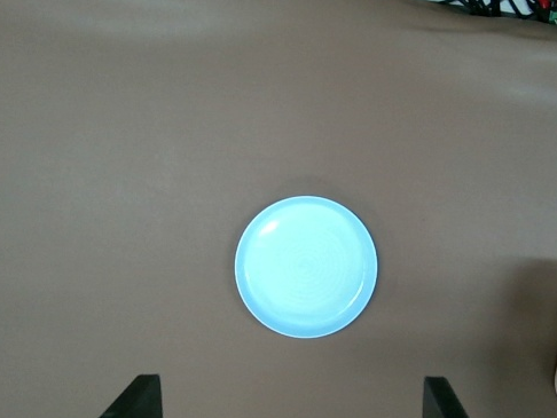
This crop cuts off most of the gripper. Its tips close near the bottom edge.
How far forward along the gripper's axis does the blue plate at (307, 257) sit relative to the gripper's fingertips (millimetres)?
About 433 millimetres along the axis.

